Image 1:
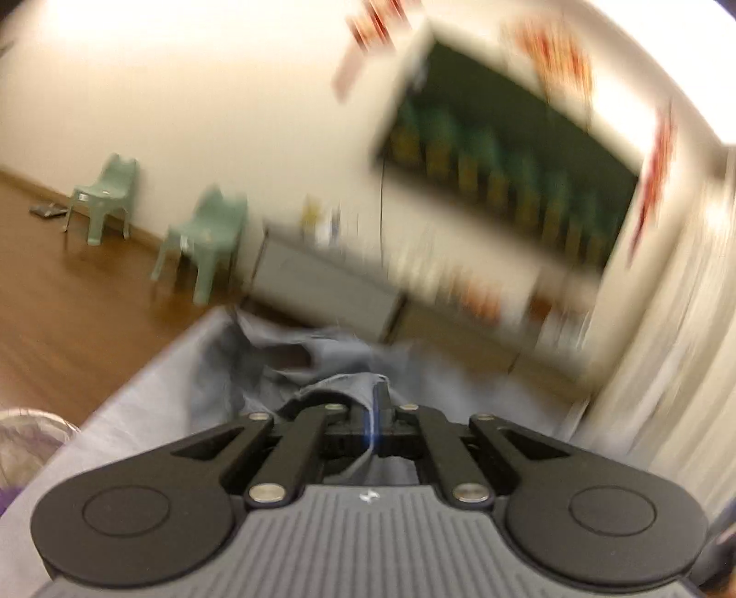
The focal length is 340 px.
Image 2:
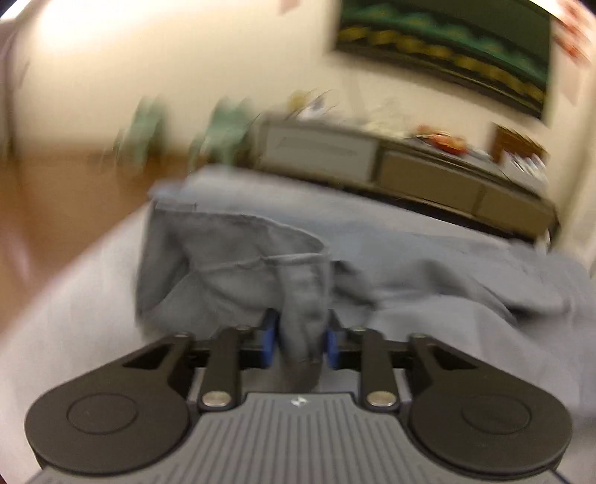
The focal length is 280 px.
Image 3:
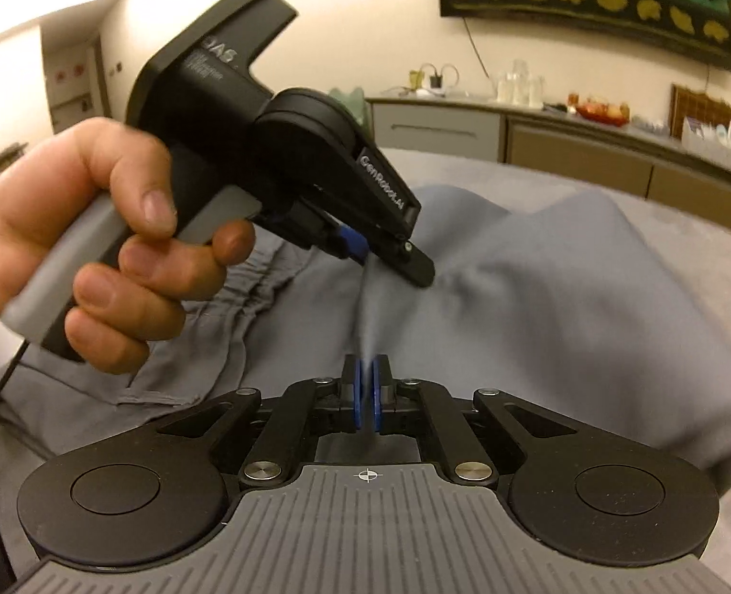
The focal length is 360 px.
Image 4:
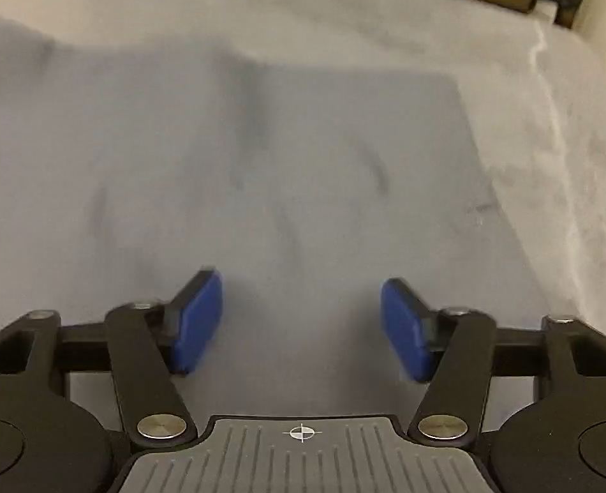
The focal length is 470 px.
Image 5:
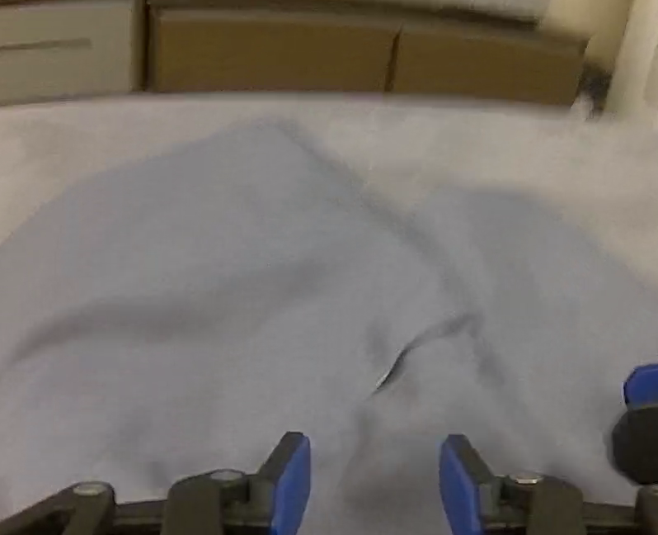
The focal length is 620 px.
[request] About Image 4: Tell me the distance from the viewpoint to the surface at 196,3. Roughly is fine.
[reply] Approximately 0.3m.
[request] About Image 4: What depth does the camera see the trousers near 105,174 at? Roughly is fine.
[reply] Approximately 0.2m.
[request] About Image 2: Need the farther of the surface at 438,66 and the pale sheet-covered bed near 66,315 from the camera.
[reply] The surface at 438,66.
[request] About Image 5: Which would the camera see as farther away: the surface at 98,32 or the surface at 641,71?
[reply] The surface at 641,71.
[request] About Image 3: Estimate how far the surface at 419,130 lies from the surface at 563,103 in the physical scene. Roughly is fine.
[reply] Approximately 0.7m.
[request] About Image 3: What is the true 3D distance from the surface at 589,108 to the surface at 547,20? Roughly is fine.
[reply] Approximately 0.4m.
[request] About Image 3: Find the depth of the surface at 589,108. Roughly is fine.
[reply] Approximately 1.0m.
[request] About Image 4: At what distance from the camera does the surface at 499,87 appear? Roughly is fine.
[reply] Approximately 0.3m.
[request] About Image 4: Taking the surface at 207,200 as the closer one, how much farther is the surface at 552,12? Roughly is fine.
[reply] Approximately 1.1m.
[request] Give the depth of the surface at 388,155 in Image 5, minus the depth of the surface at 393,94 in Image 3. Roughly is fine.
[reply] -1.0m.
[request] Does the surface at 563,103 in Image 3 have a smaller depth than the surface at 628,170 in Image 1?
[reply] Yes.
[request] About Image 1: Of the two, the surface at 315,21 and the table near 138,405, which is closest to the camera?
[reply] The table near 138,405.
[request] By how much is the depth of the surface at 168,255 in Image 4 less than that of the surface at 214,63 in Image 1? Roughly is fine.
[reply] 1.3m.
